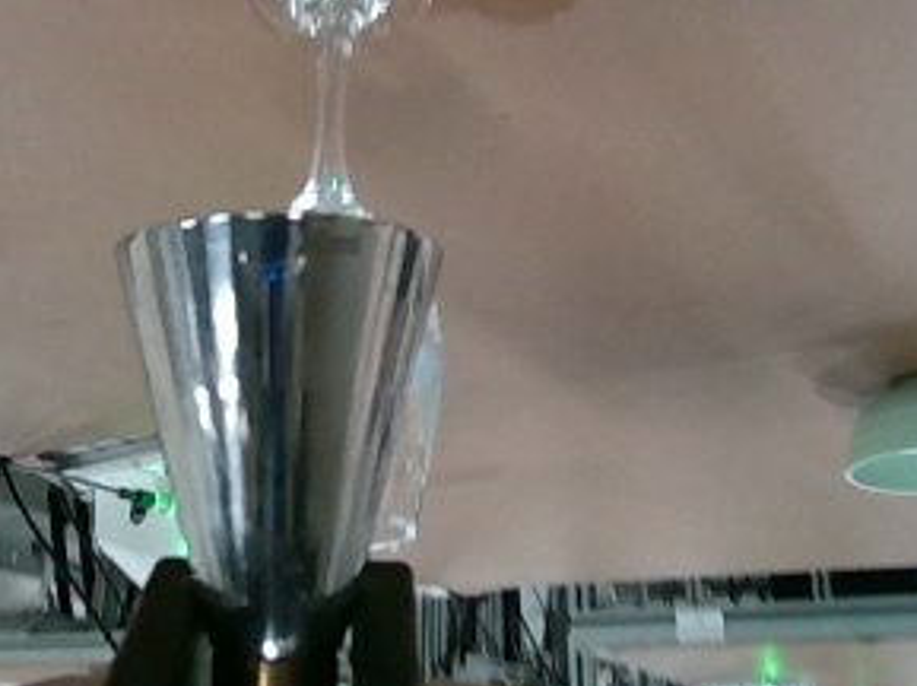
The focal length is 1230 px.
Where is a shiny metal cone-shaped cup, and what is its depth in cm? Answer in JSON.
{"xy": [277, 325], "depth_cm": 14.0}
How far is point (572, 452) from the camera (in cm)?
101.1
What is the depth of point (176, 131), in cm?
54.6
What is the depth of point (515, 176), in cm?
57.5
